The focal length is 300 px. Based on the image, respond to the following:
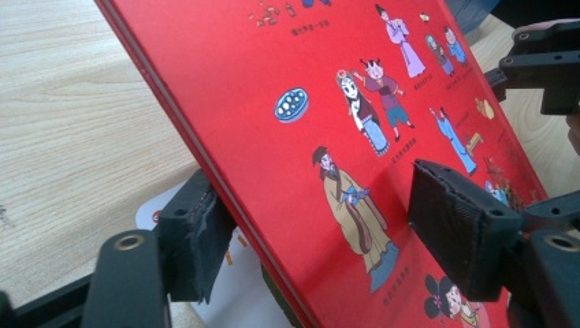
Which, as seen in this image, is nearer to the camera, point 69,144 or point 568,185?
point 69,144

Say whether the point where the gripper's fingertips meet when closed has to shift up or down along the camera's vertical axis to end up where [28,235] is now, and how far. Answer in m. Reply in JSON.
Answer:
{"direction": "down", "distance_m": 0.024}

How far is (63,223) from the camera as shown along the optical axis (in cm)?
13.1

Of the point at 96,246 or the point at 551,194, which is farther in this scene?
the point at 551,194

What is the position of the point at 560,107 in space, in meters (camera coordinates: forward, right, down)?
(0.202, 0.187, -0.039)

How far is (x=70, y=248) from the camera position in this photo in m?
0.13

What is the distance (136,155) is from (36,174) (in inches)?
1.72

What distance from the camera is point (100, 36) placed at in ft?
0.68

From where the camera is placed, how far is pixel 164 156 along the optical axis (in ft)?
0.54

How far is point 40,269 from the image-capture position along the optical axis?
0.389ft

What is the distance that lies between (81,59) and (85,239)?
0.12 metres

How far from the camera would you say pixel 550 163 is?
277 millimetres

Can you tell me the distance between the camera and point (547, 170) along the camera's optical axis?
26.9 centimetres

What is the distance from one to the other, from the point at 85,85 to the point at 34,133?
0.137 ft

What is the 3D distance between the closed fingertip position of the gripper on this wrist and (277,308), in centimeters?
6.6

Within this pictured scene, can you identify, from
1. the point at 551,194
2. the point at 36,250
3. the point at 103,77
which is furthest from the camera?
the point at 551,194

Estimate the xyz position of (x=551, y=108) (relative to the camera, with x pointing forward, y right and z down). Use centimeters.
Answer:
(20.7, 18.5, -3.9)

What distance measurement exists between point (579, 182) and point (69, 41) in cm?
43.1

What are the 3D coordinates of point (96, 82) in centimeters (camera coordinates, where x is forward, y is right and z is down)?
(18.1, -11.9, -5.0)

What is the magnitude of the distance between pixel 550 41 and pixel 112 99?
0.952 feet

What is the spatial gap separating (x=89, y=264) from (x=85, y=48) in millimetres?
148

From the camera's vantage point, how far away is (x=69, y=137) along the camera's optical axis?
15.5 cm

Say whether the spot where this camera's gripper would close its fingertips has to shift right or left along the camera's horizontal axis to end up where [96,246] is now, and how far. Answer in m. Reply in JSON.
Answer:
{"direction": "left", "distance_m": 0.095}

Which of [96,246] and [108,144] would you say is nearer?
[96,246]

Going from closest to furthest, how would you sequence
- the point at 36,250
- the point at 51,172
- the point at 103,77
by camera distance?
the point at 36,250 → the point at 51,172 → the point at 103,77

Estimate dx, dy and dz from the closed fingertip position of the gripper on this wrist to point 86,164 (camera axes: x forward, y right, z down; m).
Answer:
(0.037, -0.113, -0.006)

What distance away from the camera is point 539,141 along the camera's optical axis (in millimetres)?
295
